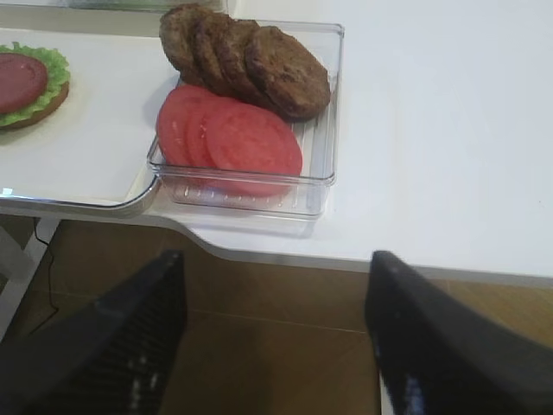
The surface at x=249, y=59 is 6.2 cm above the table.
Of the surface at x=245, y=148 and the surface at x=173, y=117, the surface at x=173, y=117 is higher.
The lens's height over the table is 26.8 cm.
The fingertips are 15.5 cm off the table.
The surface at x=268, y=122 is 2.9 cm above the table.
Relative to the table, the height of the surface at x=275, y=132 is 2.5 cm.
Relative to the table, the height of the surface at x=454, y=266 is 0.0 cm.
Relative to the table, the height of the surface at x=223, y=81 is 5.1 cm.
